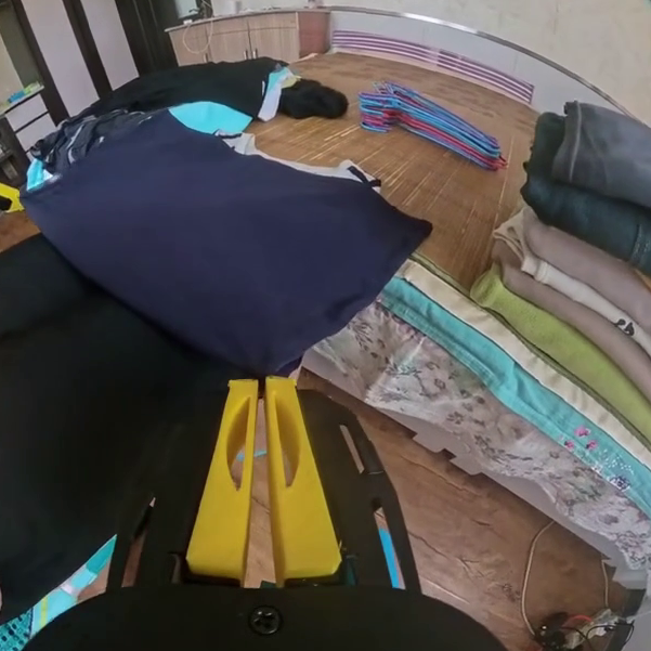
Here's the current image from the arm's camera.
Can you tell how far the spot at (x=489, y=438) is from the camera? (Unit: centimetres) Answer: 67.5 cm
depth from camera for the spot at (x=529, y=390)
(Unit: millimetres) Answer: 519 mm
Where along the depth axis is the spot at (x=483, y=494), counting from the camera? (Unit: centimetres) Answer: 106.9 cm
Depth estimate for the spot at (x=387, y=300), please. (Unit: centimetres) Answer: 58.6 cm
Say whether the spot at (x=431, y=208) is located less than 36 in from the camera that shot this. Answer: yes
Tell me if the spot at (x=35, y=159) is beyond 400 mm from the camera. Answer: yes
